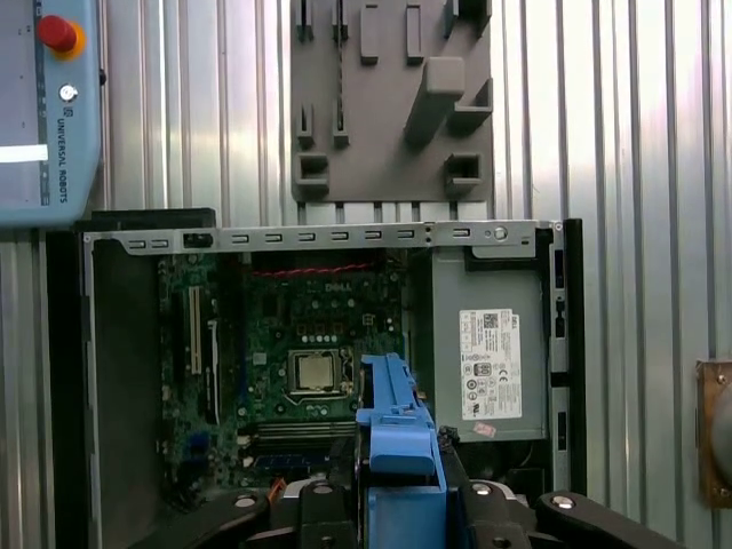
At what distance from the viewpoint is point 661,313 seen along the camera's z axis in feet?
1.576

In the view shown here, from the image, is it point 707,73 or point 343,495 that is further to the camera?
point 707,73

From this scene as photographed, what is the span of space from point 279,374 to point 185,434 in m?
0.112

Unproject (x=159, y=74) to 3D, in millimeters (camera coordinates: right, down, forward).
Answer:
(-212, -213, 465)

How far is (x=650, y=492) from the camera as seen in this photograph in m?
0.479

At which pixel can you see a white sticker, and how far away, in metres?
(490, 356), 0.319 metres

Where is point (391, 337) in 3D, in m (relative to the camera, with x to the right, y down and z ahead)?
(0.027, 0.057, 0.458)

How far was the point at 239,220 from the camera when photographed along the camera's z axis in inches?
18.32

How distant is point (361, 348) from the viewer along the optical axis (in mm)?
456

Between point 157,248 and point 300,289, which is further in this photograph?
point 300,289

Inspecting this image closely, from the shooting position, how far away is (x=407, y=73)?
1.521ft

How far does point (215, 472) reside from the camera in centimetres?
45.1

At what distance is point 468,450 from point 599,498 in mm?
155

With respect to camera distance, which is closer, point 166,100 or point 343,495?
point 343,495

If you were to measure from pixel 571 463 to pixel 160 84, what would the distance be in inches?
19.99

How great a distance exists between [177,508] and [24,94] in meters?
0.424

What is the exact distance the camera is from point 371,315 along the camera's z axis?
45.0 centimetres

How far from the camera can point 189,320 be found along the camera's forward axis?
17.67 inches
